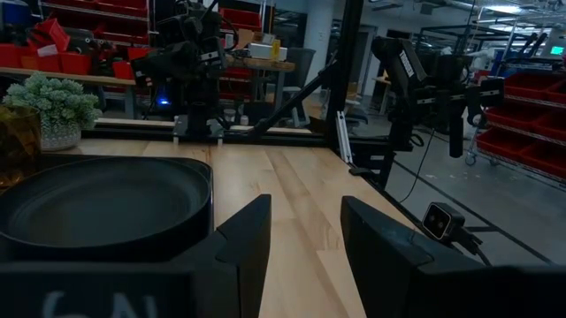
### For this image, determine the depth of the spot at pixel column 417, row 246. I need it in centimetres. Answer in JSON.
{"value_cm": 6.7}

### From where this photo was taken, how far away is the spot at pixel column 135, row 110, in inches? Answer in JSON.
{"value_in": 106.6}

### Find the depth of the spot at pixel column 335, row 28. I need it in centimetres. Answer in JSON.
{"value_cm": 486.8}

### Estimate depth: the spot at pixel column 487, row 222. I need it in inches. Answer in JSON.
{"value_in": 89.3}

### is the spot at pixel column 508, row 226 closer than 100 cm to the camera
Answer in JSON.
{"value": false}

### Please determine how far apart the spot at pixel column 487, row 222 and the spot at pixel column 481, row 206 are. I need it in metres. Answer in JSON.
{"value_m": 0.304}

